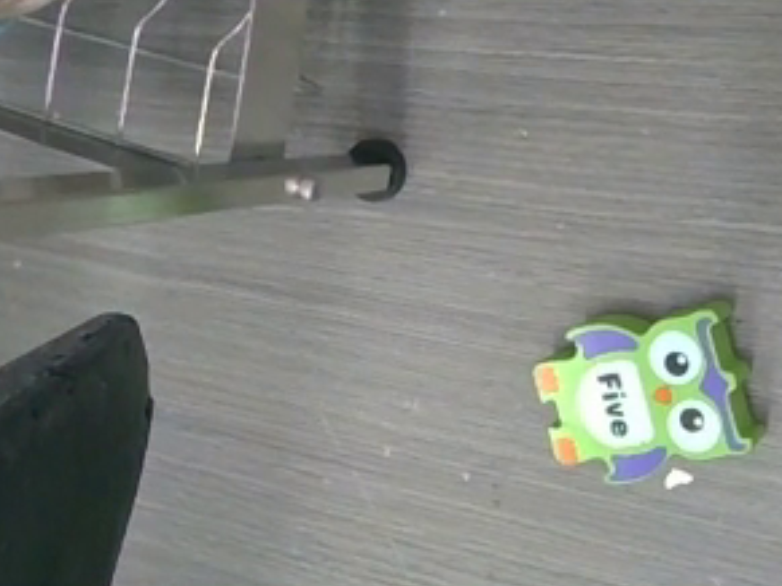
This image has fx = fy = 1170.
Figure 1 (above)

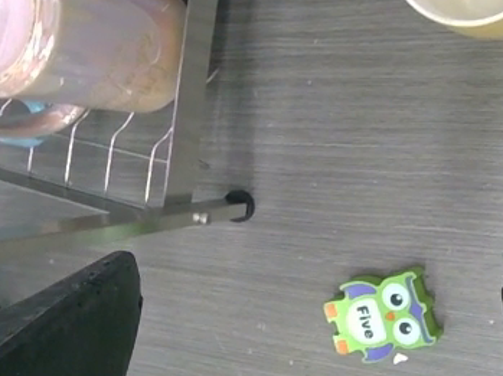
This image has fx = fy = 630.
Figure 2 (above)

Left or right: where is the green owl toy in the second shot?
right
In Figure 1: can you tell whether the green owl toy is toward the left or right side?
right
